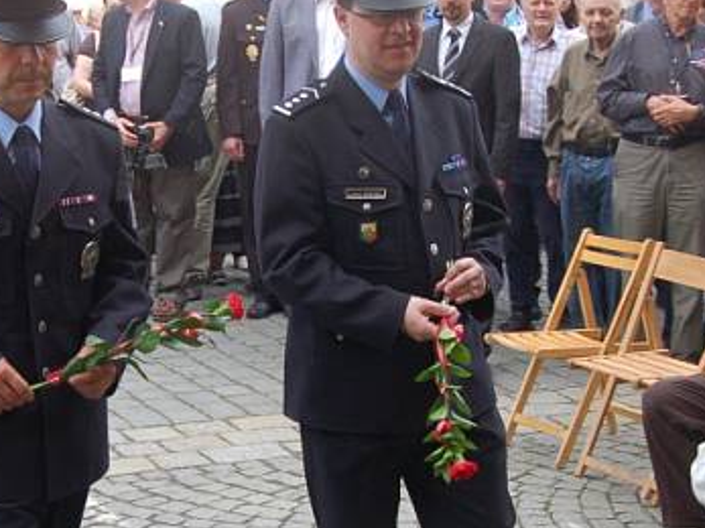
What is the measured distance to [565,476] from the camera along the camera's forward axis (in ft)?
26.6

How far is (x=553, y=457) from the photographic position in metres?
8.43

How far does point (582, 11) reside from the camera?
10861mm

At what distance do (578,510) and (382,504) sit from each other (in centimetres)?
283

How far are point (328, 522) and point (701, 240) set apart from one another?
209 inches

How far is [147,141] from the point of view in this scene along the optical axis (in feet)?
39.0

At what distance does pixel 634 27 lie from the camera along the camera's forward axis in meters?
10.1

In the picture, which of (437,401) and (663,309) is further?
(663,309)

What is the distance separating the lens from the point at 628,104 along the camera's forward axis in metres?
9.77

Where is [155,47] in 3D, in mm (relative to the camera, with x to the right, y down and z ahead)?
(-1299, -1425, 11934)

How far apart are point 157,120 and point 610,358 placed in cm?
477

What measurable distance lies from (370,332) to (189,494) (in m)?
3.31

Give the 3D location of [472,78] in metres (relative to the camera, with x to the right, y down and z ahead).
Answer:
(0.71, -1.10, 10.95)

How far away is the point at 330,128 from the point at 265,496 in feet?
10.6

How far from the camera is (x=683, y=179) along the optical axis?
9782mm

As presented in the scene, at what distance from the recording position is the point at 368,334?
15.4 ft

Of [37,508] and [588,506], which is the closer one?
[37,508]

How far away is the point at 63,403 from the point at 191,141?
766 cm

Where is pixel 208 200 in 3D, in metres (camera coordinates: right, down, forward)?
(-1.00, -0.44, 12.51)

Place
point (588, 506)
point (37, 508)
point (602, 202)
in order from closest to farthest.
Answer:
1. point (37, 508)
2. point (588, 506)
3. point (602, 202)

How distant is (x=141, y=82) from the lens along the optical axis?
472 inches

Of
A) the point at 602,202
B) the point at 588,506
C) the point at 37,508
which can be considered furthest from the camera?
the point at 602,202

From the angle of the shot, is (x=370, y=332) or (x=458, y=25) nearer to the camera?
(x=370, y=332)
